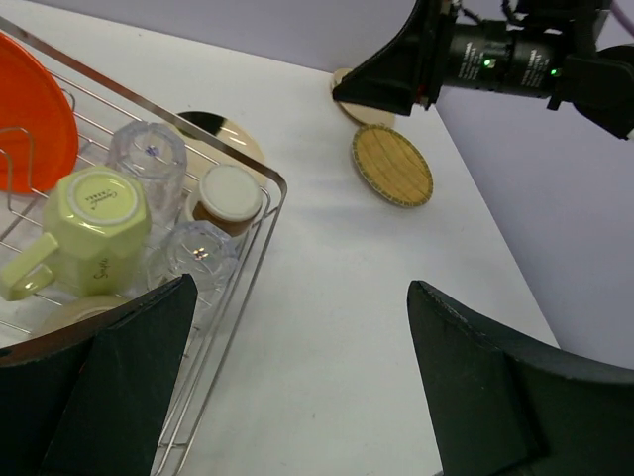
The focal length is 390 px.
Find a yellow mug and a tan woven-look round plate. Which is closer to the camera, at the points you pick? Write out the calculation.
Yellow mug: pixel (97, 220), depth ≈ 27.9 cm
Tan woven-look round plate: pixel (392, 166), depth ≈ 71.4 cm
Compare the depths: 27.9 < 71.4
Closer to the camera: yellow mug
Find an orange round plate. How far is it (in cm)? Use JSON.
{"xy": [34, 104], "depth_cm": 33.2}
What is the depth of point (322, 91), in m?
0.728
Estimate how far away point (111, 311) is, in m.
0.105
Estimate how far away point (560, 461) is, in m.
0.062
